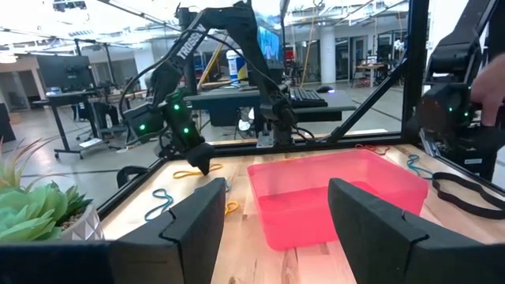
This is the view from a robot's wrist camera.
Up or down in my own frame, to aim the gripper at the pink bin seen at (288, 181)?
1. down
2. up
1

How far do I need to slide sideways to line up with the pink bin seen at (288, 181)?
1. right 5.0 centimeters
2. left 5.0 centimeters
1

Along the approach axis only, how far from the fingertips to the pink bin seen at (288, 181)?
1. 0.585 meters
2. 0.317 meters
2

